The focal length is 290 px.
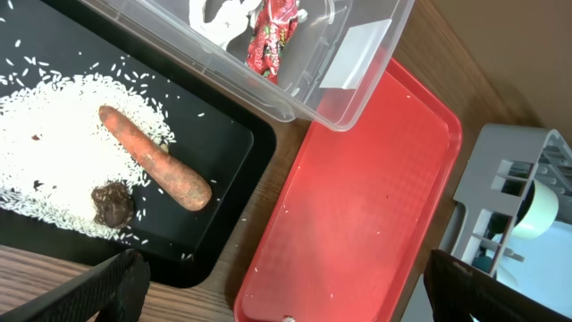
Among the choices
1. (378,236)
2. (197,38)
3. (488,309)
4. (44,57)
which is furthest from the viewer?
(378,236)

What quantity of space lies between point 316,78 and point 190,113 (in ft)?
0.493

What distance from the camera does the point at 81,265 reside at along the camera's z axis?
27.3 centimetres

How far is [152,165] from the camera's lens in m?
0.266

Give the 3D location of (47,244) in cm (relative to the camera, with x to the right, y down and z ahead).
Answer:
(-21.1, 7.3, 25.4)

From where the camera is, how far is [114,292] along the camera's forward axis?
7.8cm

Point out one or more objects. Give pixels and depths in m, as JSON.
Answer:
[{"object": "black tray", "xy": [228, 148], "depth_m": 0.322}]

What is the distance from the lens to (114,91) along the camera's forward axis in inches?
10.32

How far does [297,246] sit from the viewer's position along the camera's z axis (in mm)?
388

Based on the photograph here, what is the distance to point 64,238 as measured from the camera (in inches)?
10.29

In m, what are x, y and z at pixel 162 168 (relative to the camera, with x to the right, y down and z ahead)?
(-0.115, 0.006, 0.268)

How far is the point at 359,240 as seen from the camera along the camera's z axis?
441mm

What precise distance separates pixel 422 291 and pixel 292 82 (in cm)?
44.5

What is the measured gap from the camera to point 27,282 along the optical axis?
25.6 centimetres

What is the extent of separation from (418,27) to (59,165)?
18.86 inches

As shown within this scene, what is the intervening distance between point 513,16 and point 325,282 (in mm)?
459

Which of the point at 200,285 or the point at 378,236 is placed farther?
the point at 378,236

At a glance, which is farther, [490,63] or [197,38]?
[490,63]
